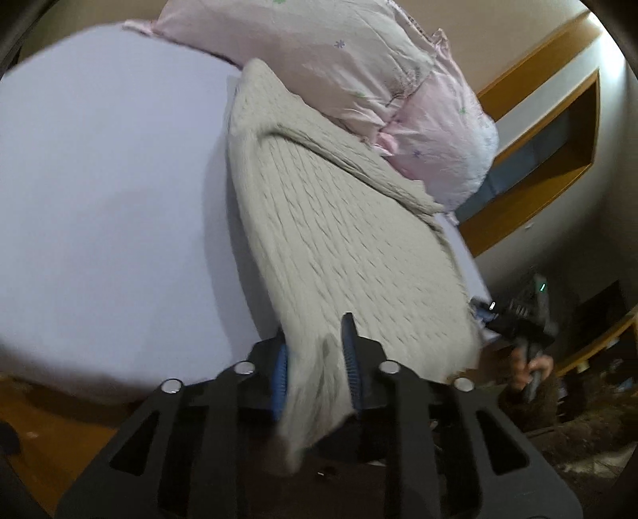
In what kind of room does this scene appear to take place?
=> A bedroom
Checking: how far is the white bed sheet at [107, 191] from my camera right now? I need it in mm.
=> 88
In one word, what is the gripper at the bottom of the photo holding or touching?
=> Blanket
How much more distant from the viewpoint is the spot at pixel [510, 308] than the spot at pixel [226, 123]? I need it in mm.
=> 113
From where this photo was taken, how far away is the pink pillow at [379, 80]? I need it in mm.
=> 381
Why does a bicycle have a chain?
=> It carries the turning force from the pedals to the rear wheel.
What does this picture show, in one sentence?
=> A gripper holds one end of a cream cable-knit blanket on a bed with pale pink pillows, while a person's hand holds another black device at the right.
